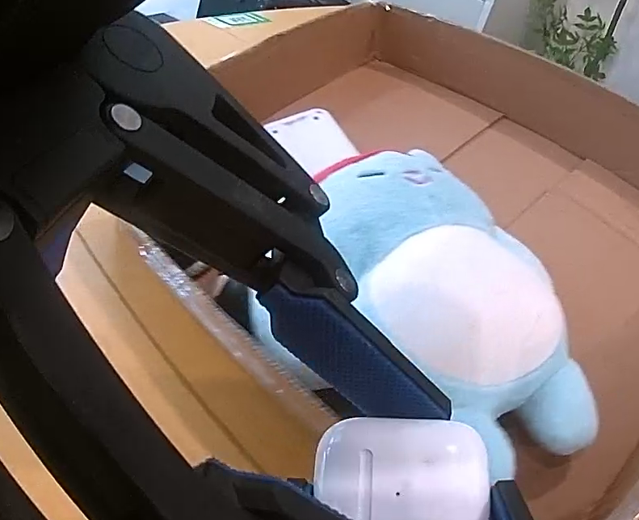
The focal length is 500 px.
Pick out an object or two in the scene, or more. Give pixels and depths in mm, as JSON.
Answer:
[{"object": "blue plush toy", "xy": [453, 303], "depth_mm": 207}, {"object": "white earbud case", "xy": [405, 493], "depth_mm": 102}]

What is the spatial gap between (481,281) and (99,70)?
0.581ft

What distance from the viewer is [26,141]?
0.217ft

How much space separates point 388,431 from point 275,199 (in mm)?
61

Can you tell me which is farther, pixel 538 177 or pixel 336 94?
pixel 336 94

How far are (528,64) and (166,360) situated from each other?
0.380 m

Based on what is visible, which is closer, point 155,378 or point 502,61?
point 155,378

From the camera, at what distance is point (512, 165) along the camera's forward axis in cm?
39.0

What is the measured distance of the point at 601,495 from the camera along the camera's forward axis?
212mm

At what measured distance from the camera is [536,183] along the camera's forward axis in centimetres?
37.4

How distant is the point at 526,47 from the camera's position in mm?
1179

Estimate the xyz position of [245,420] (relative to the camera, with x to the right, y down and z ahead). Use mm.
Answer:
(-45, 93, 280)

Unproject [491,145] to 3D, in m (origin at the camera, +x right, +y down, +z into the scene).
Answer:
(0.146, -0.105, 0.410)

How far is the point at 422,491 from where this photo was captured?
0.101 metres

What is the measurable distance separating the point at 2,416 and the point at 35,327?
27.9 cm

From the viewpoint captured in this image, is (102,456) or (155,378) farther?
(155,378)

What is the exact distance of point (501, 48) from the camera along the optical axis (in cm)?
40.6

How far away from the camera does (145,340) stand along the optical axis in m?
0.313
